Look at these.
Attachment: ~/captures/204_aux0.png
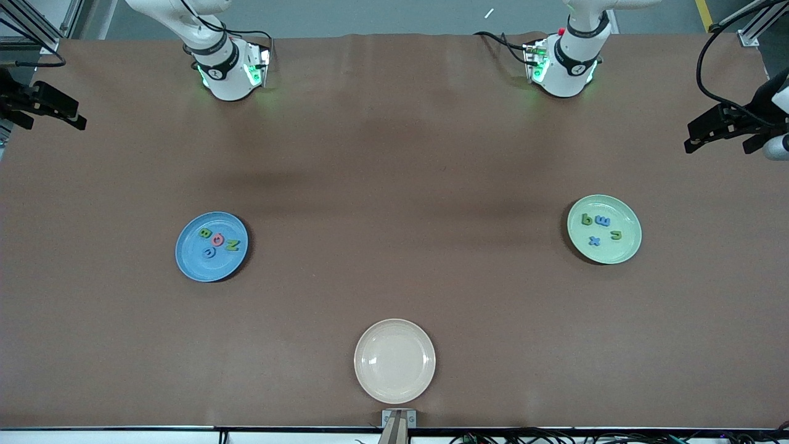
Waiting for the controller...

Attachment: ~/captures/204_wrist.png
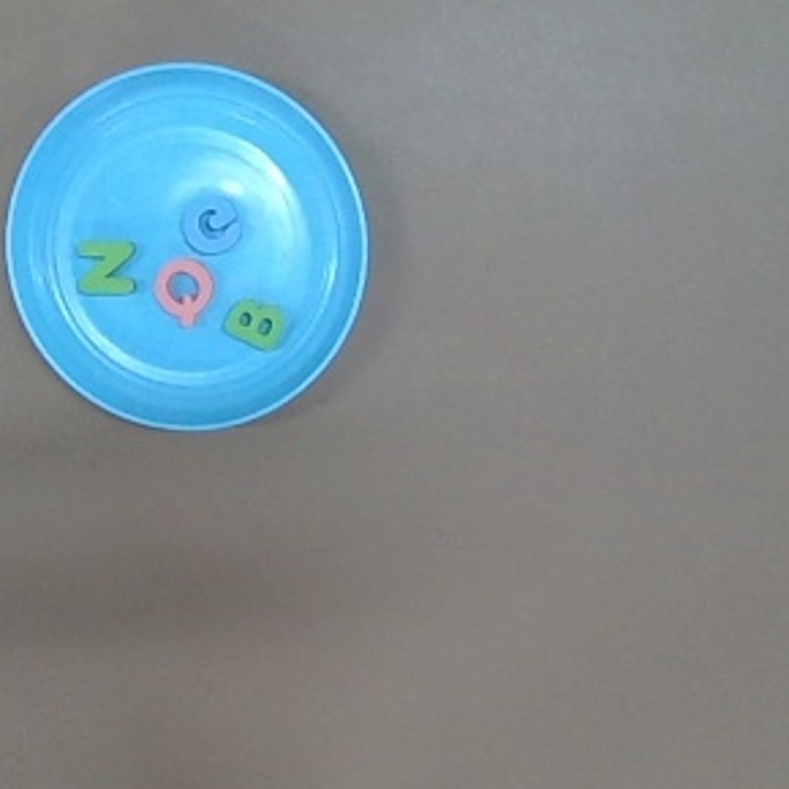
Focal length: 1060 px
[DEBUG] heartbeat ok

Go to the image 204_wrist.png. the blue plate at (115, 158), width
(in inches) Approx. 8 inches
